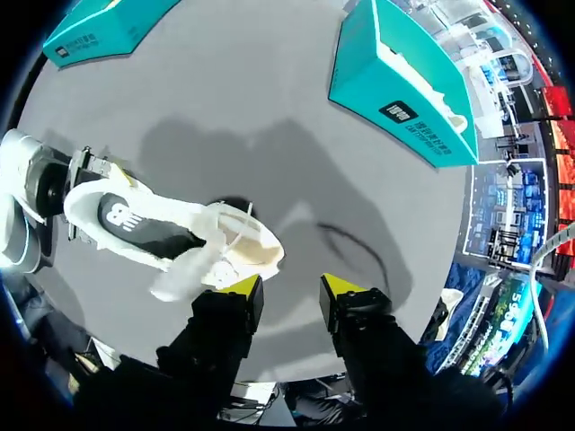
Which object lies further away from the lens, pixel (447, 265) or pixel (264, 352)? Reply in plain English.
Between pixel (447, 265) and pixel (264, 352), the object deeper in the scene is pixel (447, 265).
Which object lies further away from the lens, pixel (243, 104) or pixel (343, 162)? Reply in plain English.
Between pixel (243, 104) and pixel (343, 162), the object deeper in the scene is pixel (343, 162).
distance from camera to pixel (287, 263)? No need to be exact. Reply in plain English.
Pixel (287, 263) has a depth from the camera of 29 centimeters.
How far is pixel (203, 97) from me, looking through this camera? No need to be exact. Reply in plain English.
From the viewpoint of this photo, pixel (203, 97) is 24 centimeters away.
So how far away from us is pixel (345, 51) in this picture? No need to be exact. Reply in plain English.
The range from the camera to pixel (345, 51) is 26 centimeters.
